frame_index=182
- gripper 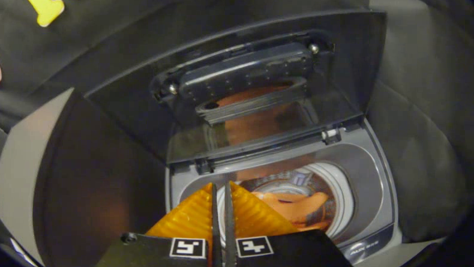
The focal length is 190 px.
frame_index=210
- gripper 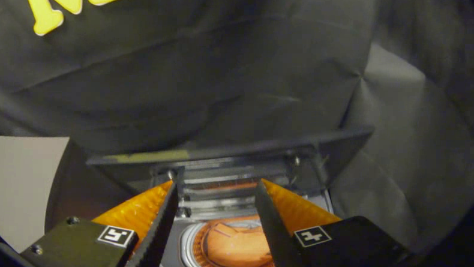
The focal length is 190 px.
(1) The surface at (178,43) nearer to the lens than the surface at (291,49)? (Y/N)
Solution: Y.
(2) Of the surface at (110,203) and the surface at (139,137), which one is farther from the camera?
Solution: That's the surface at (139,137).
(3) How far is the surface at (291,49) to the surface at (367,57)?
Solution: 9.5 inches
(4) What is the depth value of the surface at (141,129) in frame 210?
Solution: Around 29.7 inches.
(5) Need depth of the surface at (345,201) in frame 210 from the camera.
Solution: Around 25.5 inches.
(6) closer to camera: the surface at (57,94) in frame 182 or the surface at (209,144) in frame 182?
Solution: The surface at (209,144) in frame 182 is closer.
